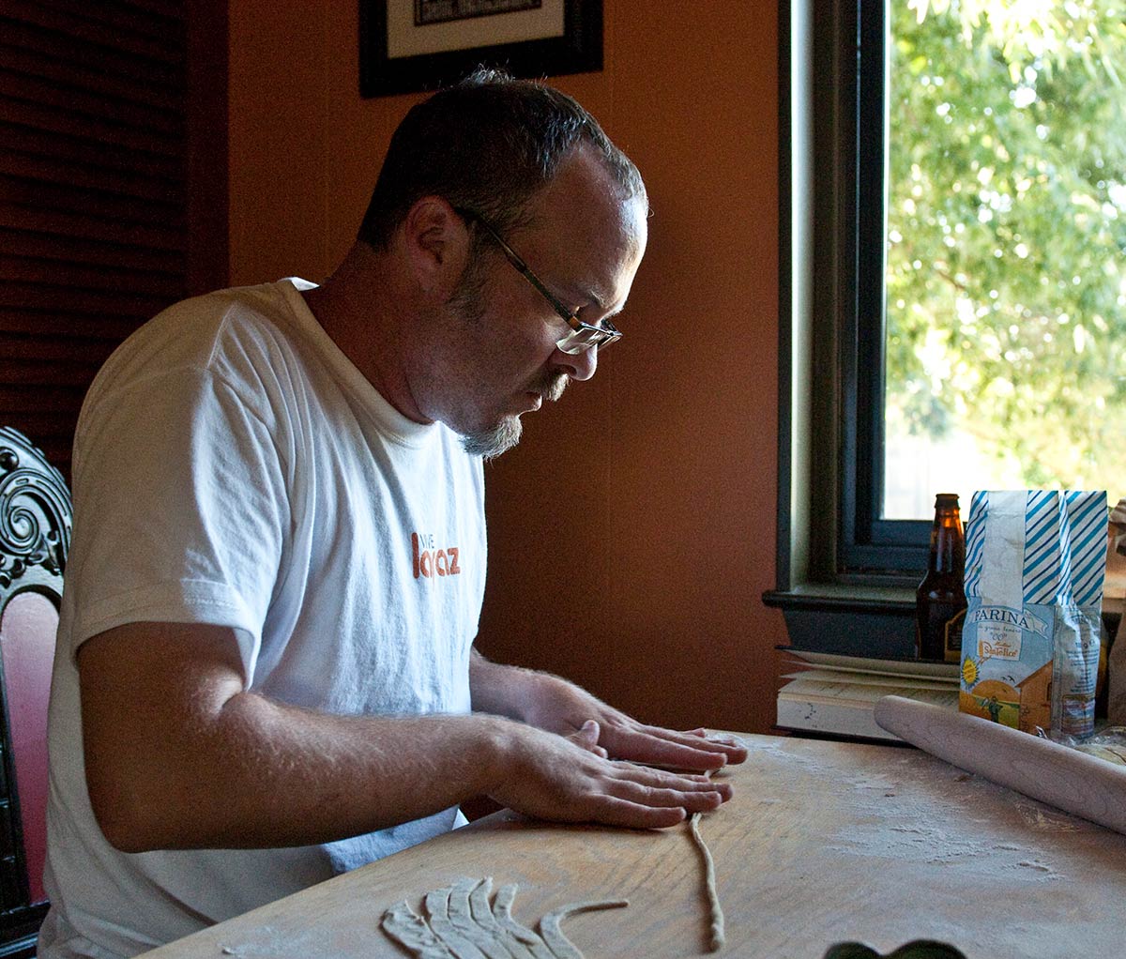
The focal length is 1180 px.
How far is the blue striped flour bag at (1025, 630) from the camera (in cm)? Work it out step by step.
Edges: (1039, 491), (1022, 731)
Actual size: about 27.3 cm
Apparent size = sqrt((1039 - 1022)^2 + (731 - 491)^2) = 241 px
Depth = focal length * actual size / apparent size = 1180 * 27.3 / 241 = 133.7 cm
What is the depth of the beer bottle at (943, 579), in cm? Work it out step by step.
Edges: (941, 493), (940, 662)
Actual size: about 23.4 cm
Apparent size = sqrt((941 - 940)^2 + (662 - 493)^2) = 169 px
Depth = focal length * actual size / apparent size = 1180 * 23.4 / 169 = 163.4 cm
